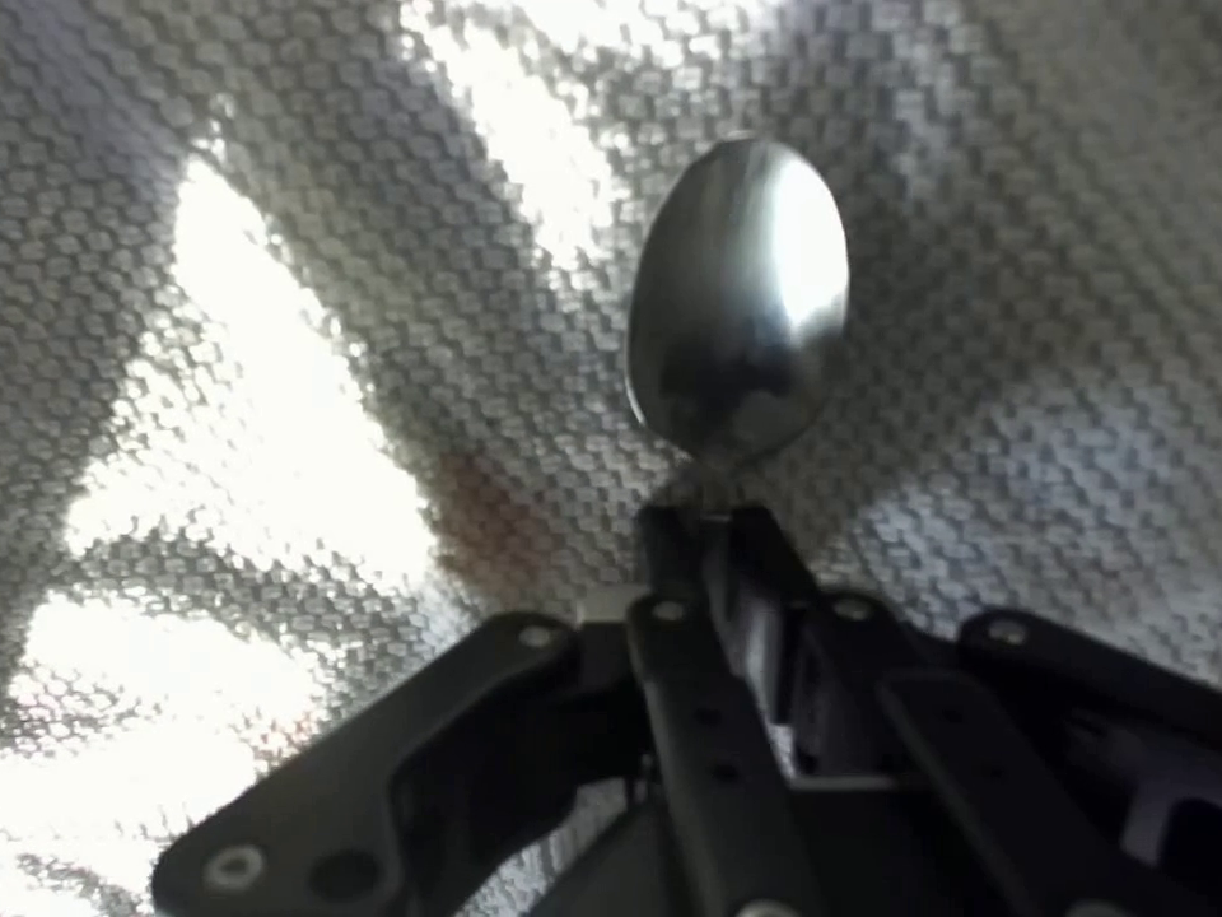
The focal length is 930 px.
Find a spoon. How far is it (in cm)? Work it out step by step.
Pixel: (736, 316)
Opposite edges: (705, 471), (771, 142)
Size in the image = √((771 − 705)² + (471 − 142)²) = 336 px
Physical size ≈ 5.5 cm
Depth = focal length × physical size / size in the image = 930 × 5.5 / 336 = 15.2 cm
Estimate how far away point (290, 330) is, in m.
0.158
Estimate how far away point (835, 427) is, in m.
0.158
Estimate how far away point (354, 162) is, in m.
0.143
